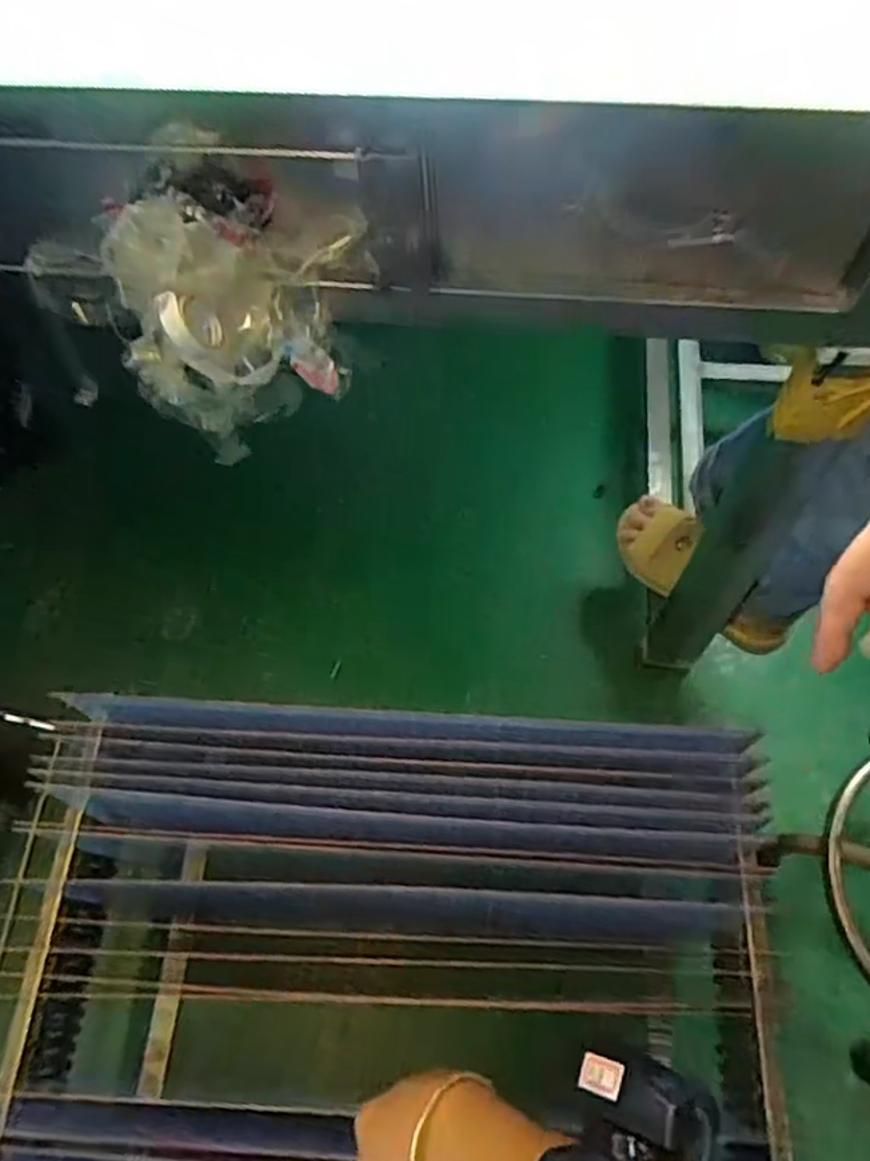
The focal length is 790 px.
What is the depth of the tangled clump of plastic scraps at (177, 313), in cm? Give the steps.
Opposite edges: (110, 199), (330, 397)
Physical size ≈ 17.1 cm
Size in pixels = √((330 − 110)² + (397 − 199)²) = 296 px
Distance from the camera = focal length × physical size / size in pixels = 790 × 17.1 / 296 = 45.6 cm
